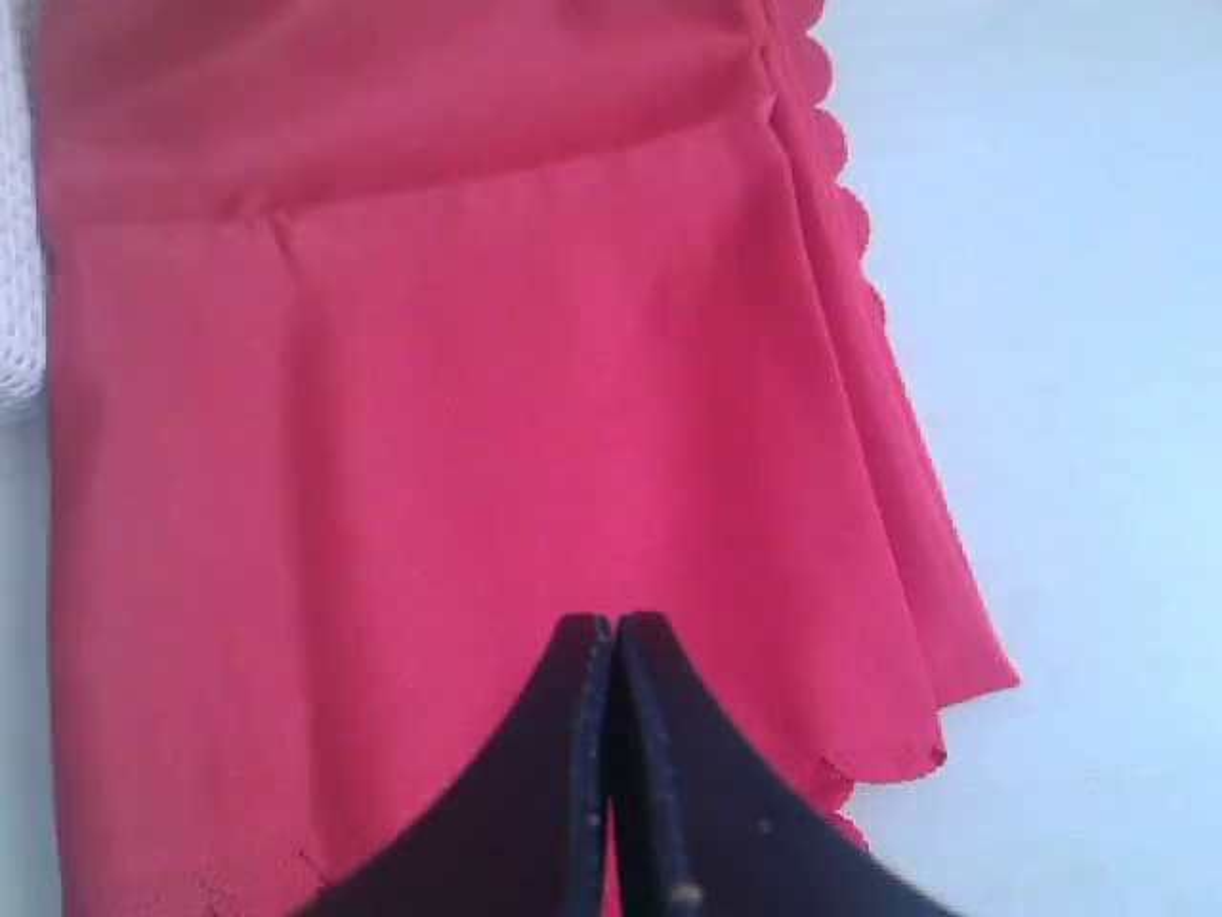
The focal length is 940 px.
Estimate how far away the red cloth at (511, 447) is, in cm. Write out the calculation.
Physical size ≈ 30.4 cm
Opposite edges: (52, 462), (920, 435)
Size in the image = √((920 - 52)² + (462 - 435)²) = 868 px
Distance from the camera = focal length · physical size / size in the image = 940 · 30.4 / 868 = 32.9 cm
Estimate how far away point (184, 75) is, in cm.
35.6
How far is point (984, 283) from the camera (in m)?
0.363
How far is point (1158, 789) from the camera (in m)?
0.321
